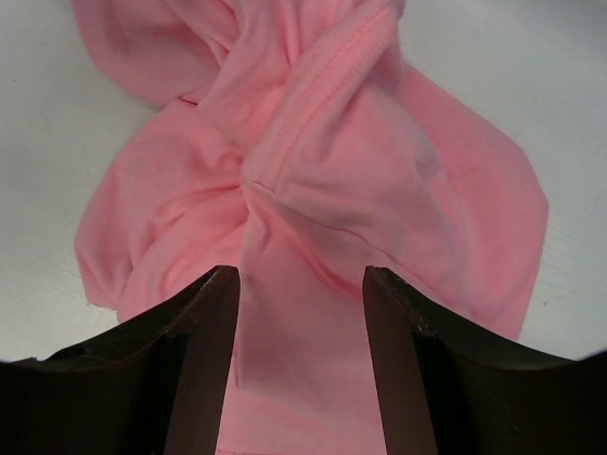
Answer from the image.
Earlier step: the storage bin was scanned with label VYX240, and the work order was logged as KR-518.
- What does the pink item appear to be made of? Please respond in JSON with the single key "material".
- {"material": "fabric"}
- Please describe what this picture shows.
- A crumpled pink piece of fabric lies on a pale surface, with two dark gripper fingers visible at the bottom of the view.
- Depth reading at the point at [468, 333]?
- ~0.084m.
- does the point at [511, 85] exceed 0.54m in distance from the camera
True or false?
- False.
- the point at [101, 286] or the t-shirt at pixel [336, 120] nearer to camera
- The t-shirt at pixel [336, 120].
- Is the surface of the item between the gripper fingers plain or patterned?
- Plain, with folds and creases
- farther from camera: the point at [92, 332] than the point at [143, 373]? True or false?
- True.
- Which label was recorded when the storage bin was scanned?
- VYX240
